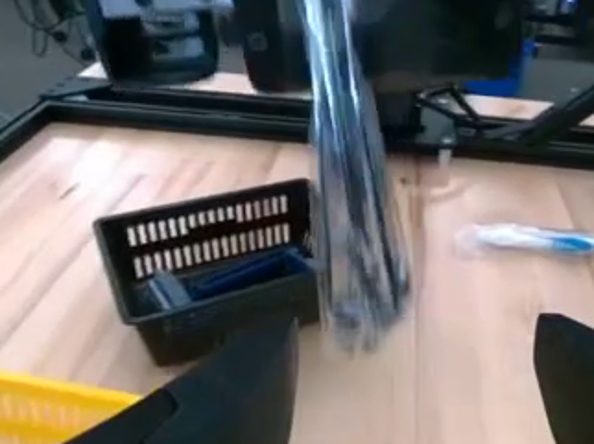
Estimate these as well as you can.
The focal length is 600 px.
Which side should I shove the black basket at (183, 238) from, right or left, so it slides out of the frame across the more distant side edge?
left
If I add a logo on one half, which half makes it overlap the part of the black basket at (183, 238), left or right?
left
